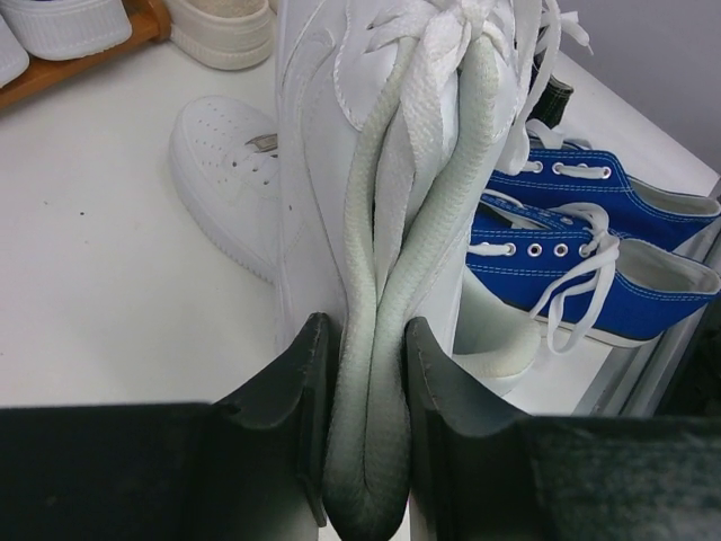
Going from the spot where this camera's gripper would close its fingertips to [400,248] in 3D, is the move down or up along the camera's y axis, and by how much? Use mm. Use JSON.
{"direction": "up", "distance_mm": 25}

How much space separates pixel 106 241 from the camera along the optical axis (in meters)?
0.289

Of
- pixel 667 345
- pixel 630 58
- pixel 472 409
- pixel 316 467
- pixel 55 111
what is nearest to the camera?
pixel 472 409

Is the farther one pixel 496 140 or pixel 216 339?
pixel 216 339

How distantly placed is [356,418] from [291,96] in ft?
0.337

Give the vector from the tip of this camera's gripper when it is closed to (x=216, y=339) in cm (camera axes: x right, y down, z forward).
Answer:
(-9.5, 2.4, 12.9)

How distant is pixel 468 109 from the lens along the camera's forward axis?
11.2 cm

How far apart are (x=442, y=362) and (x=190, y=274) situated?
0.236 metres

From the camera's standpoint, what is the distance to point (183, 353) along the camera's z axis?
269 millimetres

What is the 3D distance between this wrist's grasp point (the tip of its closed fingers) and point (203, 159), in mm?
188

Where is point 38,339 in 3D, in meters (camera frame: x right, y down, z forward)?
(-0.190, 0.040, 0.252)

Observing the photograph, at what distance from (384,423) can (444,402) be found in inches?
1.37

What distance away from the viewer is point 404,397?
0.366 ft

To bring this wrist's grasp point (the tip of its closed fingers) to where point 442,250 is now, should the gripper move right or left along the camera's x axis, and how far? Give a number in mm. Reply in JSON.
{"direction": "right", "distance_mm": 20}

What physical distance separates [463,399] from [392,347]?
0.037 m

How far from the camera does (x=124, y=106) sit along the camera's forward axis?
34.3 centimetres

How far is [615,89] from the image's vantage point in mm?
579

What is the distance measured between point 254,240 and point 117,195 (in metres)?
0.115

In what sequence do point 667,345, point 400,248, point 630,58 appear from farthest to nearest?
point 630,58 → point 667,345 → point 400,248

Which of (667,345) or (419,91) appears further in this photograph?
(667,345)

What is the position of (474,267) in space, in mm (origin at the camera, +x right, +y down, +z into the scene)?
(77, -3, 311)

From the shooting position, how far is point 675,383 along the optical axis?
34.8 centimetres

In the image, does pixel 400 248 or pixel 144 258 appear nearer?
pixel 400 248

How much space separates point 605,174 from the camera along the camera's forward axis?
0.338m

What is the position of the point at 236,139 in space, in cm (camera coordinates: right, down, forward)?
(-8.1, -8.2, 27.4)

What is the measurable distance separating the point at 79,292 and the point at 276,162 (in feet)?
0.484

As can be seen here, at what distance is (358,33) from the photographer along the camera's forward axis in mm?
120
